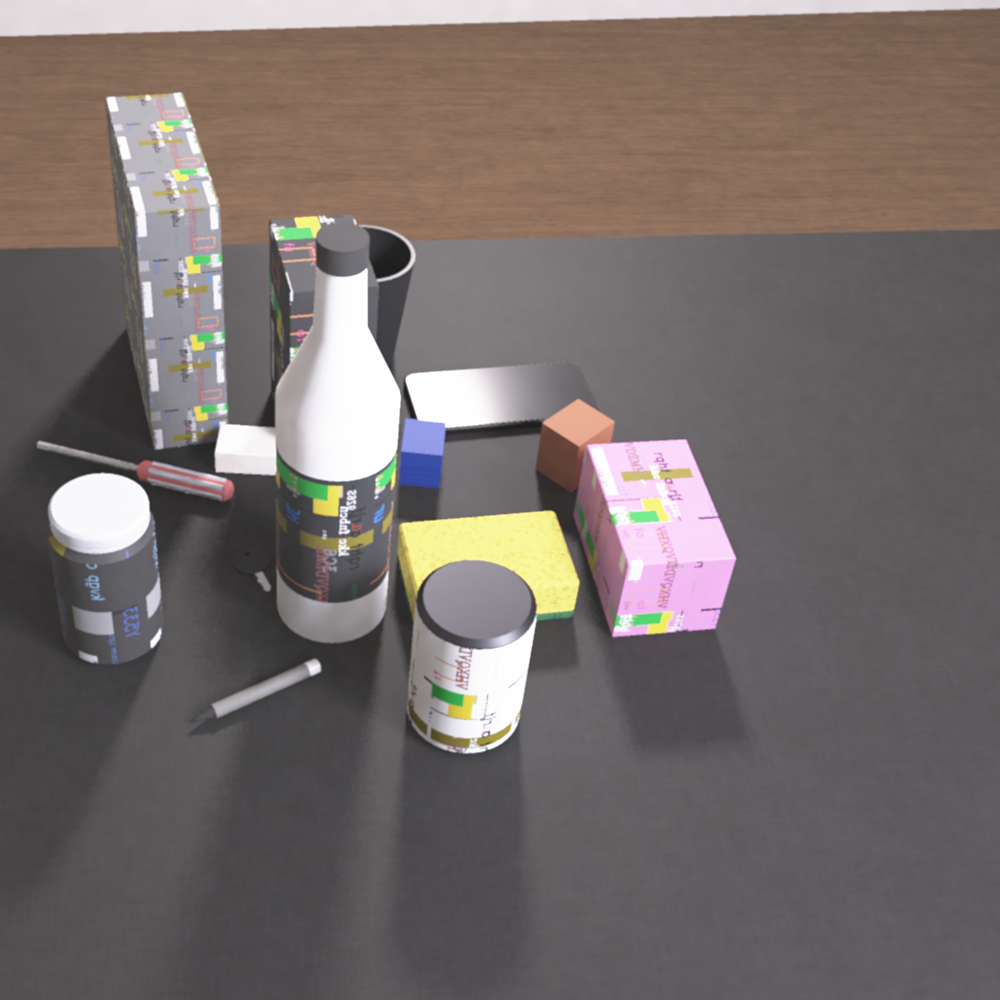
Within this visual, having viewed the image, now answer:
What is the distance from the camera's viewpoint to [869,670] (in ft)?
3.380

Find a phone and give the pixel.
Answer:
(496, 396)

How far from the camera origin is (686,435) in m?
1.198

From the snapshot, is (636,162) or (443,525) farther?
(636,162)

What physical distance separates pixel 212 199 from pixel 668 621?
428 millimetres

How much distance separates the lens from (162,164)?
102.6 centimetres

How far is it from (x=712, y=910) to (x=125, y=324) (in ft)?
2.260

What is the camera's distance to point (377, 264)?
3.992ft

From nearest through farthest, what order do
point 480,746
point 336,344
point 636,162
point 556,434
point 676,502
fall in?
point 336,344 → point 480,746 → point 676,502 → point 556,434 → point 636,162

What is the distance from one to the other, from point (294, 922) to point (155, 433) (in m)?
0.422

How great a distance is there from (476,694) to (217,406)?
34.9cm

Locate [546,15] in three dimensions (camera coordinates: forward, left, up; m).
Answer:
(3.658, -0.116, 1.206)

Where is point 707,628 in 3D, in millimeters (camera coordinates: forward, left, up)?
(1042, -147, -91)

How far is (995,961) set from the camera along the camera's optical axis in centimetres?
87.1

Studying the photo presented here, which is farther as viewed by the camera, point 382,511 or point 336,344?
point 382,511

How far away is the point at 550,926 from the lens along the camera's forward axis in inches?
33.81

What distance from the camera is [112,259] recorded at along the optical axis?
1.298m

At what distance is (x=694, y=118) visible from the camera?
11.071ft
